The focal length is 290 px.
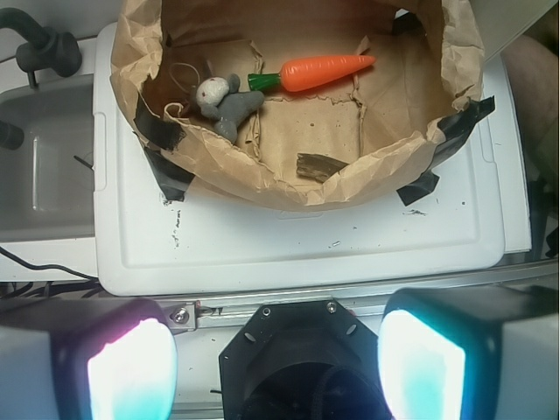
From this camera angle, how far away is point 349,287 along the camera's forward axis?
27.3 centimetres

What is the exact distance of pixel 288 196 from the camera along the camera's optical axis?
16.5 cm

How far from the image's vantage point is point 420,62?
0.903 ft

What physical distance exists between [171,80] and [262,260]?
19.8 centimetres

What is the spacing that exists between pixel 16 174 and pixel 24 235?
2.71 inches

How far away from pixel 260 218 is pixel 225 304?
89 mm

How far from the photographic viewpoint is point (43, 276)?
284mm

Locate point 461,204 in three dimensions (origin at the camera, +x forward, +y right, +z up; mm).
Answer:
(275, 192, 10)

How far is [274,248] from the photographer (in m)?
0.277

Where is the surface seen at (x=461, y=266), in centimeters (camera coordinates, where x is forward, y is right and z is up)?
(27.0, 19.0, -5.1)

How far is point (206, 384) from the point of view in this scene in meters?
0.271

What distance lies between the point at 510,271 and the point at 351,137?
0.682 ft

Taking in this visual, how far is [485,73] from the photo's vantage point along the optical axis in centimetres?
28.2

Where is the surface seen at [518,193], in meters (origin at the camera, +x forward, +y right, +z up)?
(0.274, 0.258, 0.021)

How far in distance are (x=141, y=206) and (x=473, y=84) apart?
29.3 centimetres

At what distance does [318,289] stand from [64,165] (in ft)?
0.952

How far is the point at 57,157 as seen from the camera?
0.294 metres

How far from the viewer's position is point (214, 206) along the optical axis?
281 millimetres
